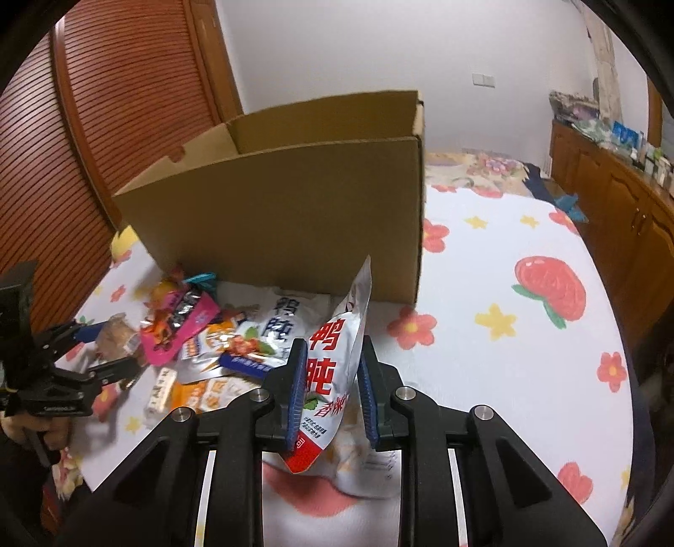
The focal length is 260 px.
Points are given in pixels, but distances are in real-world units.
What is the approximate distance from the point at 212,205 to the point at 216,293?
101mm

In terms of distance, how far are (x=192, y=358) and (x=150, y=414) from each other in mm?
62

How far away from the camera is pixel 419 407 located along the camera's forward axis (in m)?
0.07

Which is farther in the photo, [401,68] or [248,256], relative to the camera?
[401,68]

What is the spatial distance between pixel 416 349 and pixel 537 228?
207 millimetres

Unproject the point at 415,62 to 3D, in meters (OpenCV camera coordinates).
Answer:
(0.591, -1.497, 1.259)

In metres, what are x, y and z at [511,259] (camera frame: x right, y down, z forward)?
(0.166, -0.018, 0.195)

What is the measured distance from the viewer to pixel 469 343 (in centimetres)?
15.3

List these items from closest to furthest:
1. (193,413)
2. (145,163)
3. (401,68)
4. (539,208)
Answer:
1. (193,413)
2. (539,208)
3. (145,163)
4. (401,68)

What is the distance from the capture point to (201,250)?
0.22m

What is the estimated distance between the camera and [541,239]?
20.2 cm

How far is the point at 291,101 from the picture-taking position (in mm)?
1718

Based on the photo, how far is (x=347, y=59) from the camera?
136.7 centimetres

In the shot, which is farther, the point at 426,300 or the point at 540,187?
the point at 540,187

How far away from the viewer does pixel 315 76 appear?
152.1 centimetres

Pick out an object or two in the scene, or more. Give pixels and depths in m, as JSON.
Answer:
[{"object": "white pouch", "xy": [337, 354], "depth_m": 0.107}]

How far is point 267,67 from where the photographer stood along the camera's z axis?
1520 mm

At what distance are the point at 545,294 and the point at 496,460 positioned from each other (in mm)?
182
